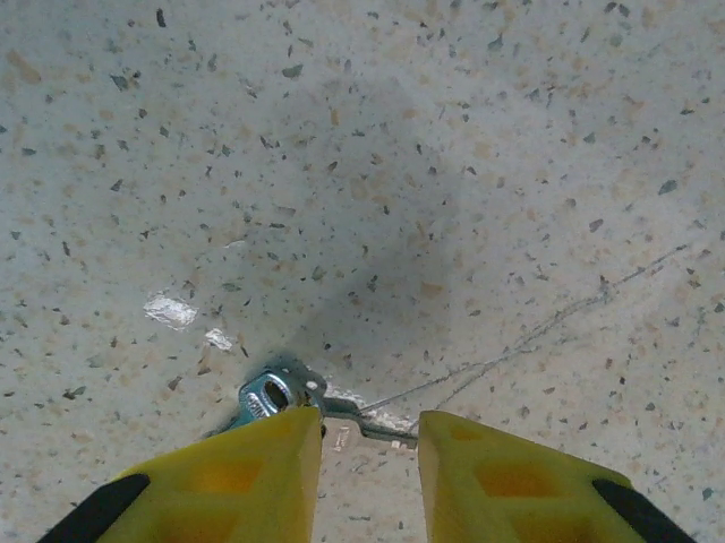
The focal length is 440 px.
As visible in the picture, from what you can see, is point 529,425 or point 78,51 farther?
point 529,425

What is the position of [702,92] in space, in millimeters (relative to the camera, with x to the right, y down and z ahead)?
(77, -41, 99)

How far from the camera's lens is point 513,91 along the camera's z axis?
0.321 feet

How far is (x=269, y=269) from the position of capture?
0.107 metres

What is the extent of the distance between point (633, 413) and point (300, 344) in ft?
0.313

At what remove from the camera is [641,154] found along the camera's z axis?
103 mm

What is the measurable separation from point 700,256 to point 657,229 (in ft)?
0.048

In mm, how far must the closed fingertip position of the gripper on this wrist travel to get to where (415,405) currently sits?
30

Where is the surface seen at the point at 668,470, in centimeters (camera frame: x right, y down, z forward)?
(9.1, 5.9, 12.9)

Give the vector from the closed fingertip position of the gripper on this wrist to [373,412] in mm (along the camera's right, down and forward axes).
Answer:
(2, 4, 27)

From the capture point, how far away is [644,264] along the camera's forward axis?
0.111m

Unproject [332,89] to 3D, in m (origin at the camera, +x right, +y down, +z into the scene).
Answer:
(-0.007, -0.040, 0.096)

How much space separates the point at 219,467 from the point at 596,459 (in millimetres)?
110

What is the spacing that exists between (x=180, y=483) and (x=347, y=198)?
66 mm

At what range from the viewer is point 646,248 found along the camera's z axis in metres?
0.109

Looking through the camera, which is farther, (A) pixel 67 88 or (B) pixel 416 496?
(B) pixel 416 496

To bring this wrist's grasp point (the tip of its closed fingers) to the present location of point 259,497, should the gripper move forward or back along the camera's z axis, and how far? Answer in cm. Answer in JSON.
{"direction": "back", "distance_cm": 3.4}

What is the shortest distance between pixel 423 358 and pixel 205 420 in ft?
0.200

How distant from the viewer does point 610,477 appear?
0.064 meters

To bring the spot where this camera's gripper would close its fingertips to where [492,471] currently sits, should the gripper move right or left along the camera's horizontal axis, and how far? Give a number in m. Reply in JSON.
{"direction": "right", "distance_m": 0.019}

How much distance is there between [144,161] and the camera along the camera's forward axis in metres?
0.099

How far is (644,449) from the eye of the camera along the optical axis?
127mm

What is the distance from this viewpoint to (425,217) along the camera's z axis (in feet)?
0.345

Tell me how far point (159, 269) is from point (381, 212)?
0.182 ft

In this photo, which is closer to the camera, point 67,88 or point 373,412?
point 67,88
